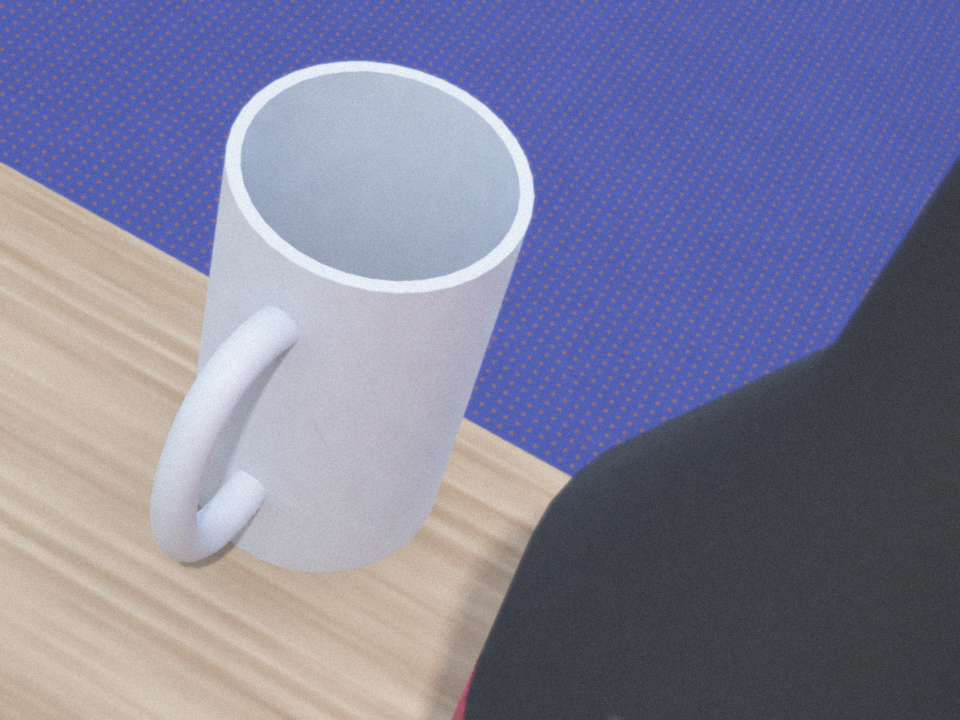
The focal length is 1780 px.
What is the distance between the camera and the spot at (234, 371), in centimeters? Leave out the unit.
36.0
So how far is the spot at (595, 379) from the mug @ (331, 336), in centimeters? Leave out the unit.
122.5
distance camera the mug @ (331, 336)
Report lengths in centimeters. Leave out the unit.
37.1
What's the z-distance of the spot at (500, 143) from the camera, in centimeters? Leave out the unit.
39.2
